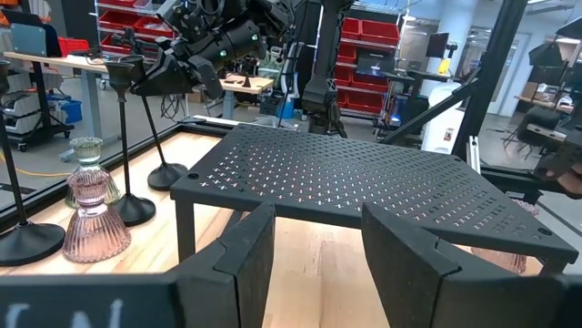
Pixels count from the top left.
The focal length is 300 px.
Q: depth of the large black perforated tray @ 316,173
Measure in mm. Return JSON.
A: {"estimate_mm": 299}
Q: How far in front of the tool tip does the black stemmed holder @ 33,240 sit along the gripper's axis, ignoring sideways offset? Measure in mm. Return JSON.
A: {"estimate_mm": 186}
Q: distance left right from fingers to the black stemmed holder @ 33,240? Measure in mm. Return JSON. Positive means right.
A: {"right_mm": -308}
